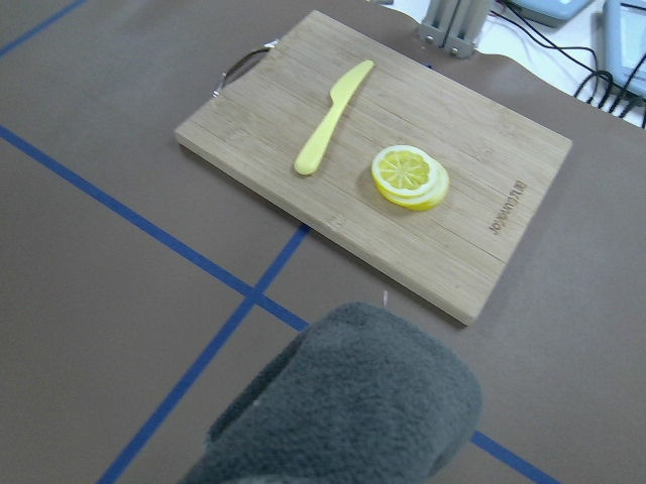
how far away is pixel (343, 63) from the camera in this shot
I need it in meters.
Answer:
around 0.513m
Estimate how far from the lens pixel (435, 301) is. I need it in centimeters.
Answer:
around 39.6cm
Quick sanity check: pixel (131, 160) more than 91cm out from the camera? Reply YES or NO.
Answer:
NO
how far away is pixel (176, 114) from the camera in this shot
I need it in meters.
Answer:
around 0.479m
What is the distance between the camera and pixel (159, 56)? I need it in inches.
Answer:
around 20.3in
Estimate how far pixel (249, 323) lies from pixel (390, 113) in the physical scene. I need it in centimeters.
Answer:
around 25.7cm
